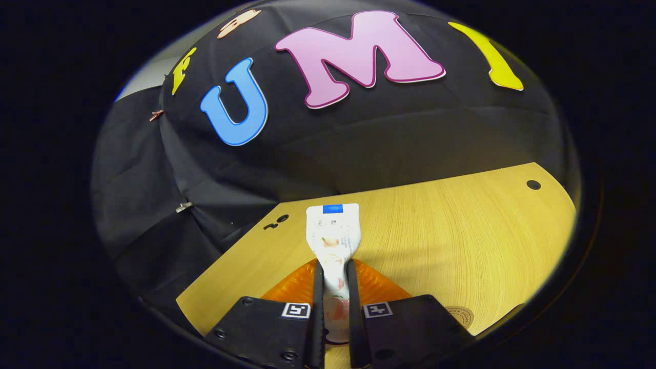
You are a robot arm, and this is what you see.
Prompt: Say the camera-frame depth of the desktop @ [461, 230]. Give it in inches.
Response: Close to 8.7 in.

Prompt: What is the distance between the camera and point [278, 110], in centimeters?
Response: It's roughly 41.6 cm from the lens.

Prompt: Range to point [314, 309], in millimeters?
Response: It's about 68 mm away.

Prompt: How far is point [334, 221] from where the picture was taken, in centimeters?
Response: Maybe 13.0 cm.

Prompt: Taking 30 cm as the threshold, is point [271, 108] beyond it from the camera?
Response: yes

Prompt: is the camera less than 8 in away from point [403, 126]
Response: no

